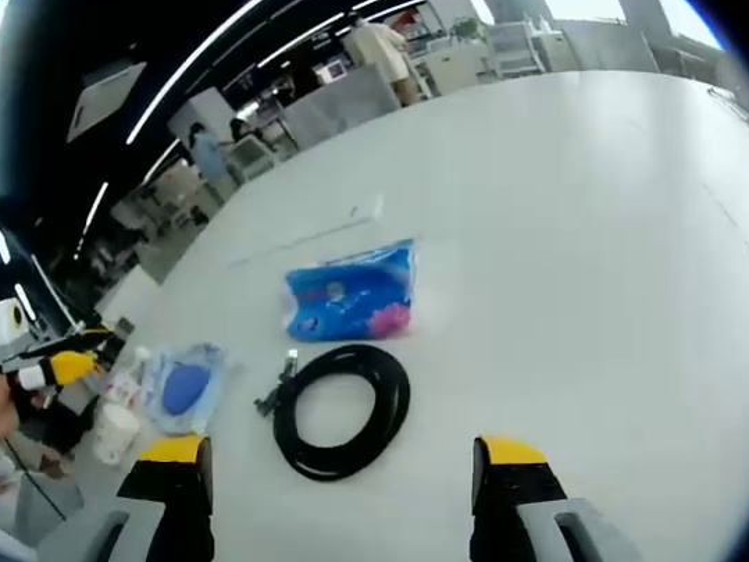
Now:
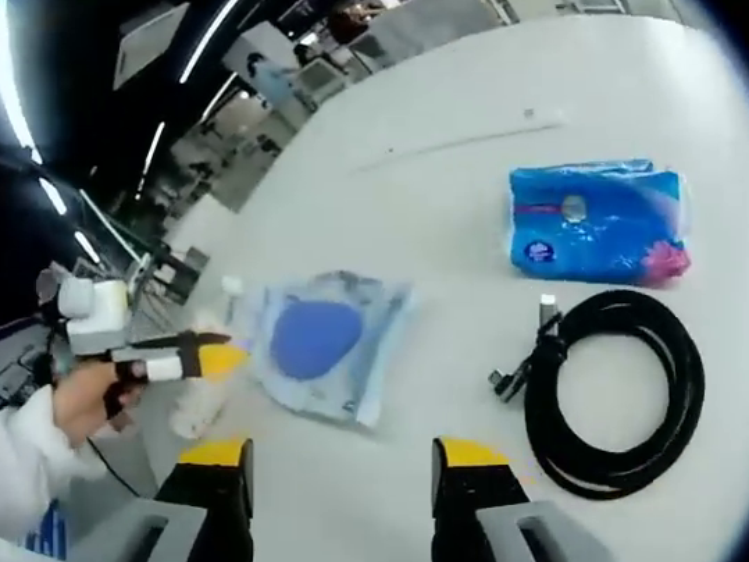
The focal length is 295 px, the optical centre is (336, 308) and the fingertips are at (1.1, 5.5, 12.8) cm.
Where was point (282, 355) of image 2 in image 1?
[167, 401]
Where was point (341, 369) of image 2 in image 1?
[195, 407]
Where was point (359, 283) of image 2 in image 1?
[211, 350]
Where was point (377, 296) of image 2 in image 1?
[216, 359]
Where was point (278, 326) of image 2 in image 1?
[167, 382]
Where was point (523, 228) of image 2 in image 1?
[302, 309]
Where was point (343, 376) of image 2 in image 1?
[196, 412]
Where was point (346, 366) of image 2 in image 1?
[197, 405]
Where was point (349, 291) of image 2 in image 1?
[206, 356]
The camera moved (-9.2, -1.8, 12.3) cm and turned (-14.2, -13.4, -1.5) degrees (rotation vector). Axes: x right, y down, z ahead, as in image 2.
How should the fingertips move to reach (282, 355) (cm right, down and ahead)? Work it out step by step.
Match in image 1: (167, 401)
Lens distortion: too large to triangulate
Estimated depth ≈ 27.4 cm
Right of the camera ≈ -5.1 cm
Down from the camera ≈ 4.5 cm
Offset = (right, down, depth) − fingertips = (-5.1, 4.5, 27.4) − (1.1, 5.5, 12.8) = (-6.2, -1.0, 14.6) cm
Is that point where the fingertips would close? no
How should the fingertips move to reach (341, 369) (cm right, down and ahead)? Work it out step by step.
Match in image 1: (195, 407)
Lens distortion: too large to triangulate
Estimated depth ≈ 21.8 cm
Right of the camera = (x − centre x) × depth / focal length = (341 − 336) × 21.8 / 295 = 0.4 cm
Down from the camera = (y − centre y) × depth / focal length = (369 − 308) × 21.8 / 295 = 4.5 cm
Offset = (right, down, depth) − fingertips = (0.4, 4.5, 21.8) − (1.1, 5.5, 12.8) = (-0.7, -1.0, 9.0) cm
Is that point where the fingertips would close? no
